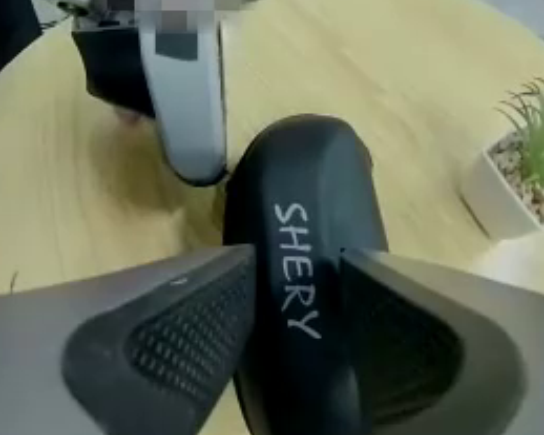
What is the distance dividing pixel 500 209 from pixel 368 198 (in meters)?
0.08

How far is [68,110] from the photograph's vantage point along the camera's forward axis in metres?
0.21

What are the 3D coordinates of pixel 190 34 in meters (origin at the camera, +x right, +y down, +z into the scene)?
(-0.030, -0.060, 0.094)

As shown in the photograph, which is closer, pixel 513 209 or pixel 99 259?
pixel 513 209

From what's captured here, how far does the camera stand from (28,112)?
21.0 centimetres

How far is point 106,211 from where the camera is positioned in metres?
0.19

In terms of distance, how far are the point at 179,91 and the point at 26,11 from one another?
0.31 m

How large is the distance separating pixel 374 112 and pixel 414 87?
0.149 feet

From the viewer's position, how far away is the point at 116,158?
19.8 centimetres

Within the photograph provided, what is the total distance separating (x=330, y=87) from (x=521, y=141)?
5.31 inches

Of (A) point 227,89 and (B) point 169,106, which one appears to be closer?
(B) point 169,106

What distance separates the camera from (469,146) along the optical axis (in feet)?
0.65

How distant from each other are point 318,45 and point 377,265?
199mm

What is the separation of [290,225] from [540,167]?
131 mm

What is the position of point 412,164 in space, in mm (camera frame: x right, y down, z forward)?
(91, -30, 194)

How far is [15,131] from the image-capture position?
0.20 m

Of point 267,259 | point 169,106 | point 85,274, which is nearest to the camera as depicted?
point 169,106

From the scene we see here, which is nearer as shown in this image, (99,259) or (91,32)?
(91,32)

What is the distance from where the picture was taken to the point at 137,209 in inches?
7.40

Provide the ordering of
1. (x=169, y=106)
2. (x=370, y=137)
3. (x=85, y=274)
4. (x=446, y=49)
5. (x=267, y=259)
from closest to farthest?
(x=169, y=106) → (x=267, y=259) → (x=85, y=274) → (x=370, y=137) → (x=446, y=49)

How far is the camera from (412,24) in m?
0.24

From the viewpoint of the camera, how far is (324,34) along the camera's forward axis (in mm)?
235

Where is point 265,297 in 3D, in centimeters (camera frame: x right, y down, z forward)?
(-0.3, 3.2, 13.2)
